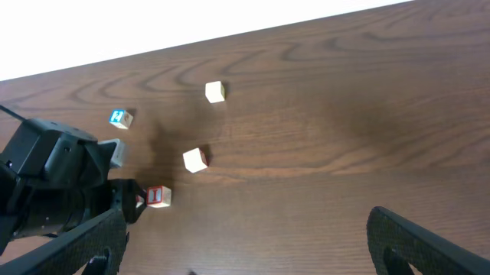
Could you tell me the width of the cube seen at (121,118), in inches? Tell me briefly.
The true width of the cube seen at (121,118) is 1.6 in.

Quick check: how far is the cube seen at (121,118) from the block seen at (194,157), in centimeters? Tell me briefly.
Straight-line distance, the cube seen at (121,118) to the block seen at (194,157): 19.9 cm.

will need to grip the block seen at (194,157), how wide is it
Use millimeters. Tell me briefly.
The physical width of the block seen at (194,157) comes out to 37 mm.

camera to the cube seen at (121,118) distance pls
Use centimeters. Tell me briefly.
The camera sees the cube seen at (121,118) at a depth of 51.1 cm.

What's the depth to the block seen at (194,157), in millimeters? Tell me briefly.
In this image, the depth of the block seen at (194,157) is roughly 434 mm.

